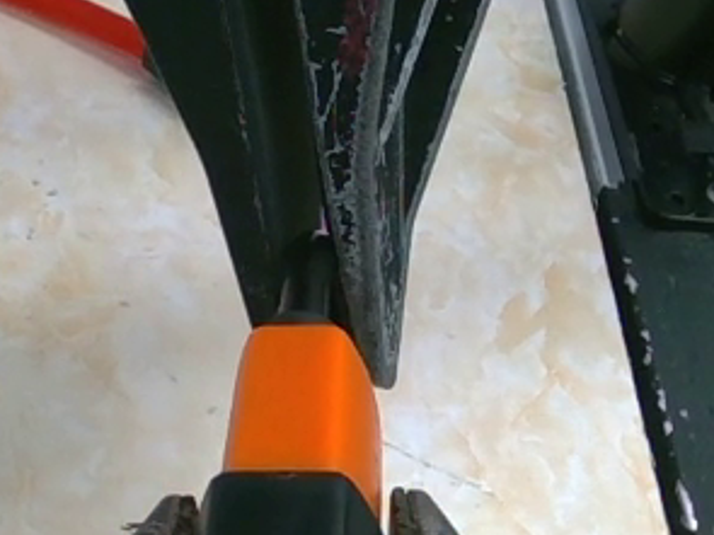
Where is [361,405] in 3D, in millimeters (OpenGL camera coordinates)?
(0, -17, -131)

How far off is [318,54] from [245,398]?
0.046m

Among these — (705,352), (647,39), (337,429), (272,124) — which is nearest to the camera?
(337,429)

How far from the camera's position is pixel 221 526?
11.0 cm

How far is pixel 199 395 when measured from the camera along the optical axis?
0.347 m

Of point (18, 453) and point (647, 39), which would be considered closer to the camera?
point (18, 453)

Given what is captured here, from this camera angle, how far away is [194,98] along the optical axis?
0.146 meters

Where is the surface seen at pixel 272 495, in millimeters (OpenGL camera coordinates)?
(-9, -25, -112)

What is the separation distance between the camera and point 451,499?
345mm

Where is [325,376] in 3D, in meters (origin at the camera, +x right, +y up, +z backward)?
(-0.004, -0.013, -0.127)

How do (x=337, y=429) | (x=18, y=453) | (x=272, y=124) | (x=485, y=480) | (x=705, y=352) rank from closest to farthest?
1. (x=337, y=429)
2. (x=272, y=124)
3. (x=18, y=453)
4. (x=485, y=480)
5. (x=705, y=352)

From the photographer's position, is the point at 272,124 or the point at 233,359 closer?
the point at 272,124

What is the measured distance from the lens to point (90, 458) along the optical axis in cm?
32.4

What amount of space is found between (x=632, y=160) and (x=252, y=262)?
327mm

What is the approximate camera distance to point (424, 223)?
0.415 meters

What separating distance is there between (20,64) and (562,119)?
0.229 metres

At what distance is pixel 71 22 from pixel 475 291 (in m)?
0.195

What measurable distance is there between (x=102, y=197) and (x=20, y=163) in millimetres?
33

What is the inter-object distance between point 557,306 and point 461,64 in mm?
234

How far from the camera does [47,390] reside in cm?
33.5

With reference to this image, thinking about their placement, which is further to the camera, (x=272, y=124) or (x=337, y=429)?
(x=272, y=124)

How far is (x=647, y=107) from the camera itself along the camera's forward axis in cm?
46.9

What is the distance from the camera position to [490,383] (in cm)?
37.7
